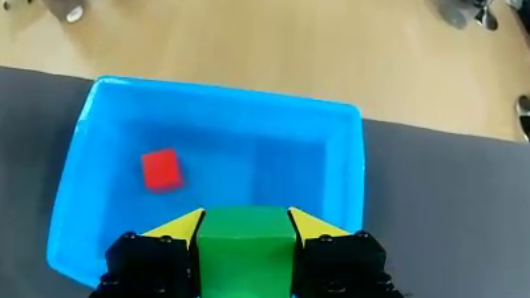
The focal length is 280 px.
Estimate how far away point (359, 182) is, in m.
0.187
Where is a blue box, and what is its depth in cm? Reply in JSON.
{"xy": [113, 148], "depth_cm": 24.5}
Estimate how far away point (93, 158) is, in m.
0.211
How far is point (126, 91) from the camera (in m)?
0.216
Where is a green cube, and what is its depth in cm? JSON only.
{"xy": [242, 258], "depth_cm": 8.5}
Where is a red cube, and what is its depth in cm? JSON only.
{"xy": [161, 170], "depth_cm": 22.4}
